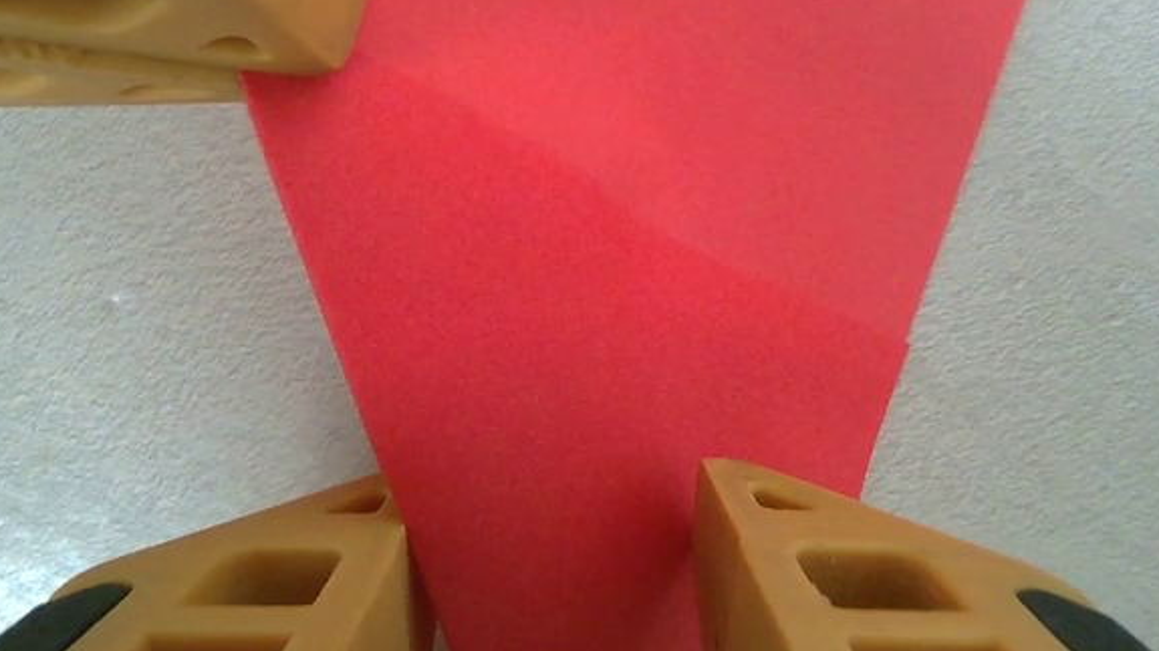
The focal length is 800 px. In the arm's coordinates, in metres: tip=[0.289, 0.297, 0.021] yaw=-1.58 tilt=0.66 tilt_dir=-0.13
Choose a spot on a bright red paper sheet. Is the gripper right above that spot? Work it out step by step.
Bright red paper sheet: pixel (621, 182)
Going straight down, the gripper lands at: (570, 497)
Gap right in the picture ≈ 0.007 m
Gap up in the picture ≈ 0.038 m
Picture right, in the arm's axes = (cos(yaw), sin(yaw)) = (cos(-1.58), sin(-1.58)) = (-0.009, -1.000)
Picture up, in the arm's axes = (-sin(yaw), cos(yaw)) = (1.000, -0.009)
Move = gap right × picture right + gap up × picture up = 0.007 × (-0.009, -1.000) + 0.038 × (1.000, -0.009) = (0.038, -0.007) m
Target = tip + move = (0.289, 0.297) + (0.038, -0.007) = (0.327, 0.290) m
Length of the move = √(0.038² + (-0.007)²) = 0.039 m
Lined up (within 0.02 m)? 0.039 ≥ 0.02, so no
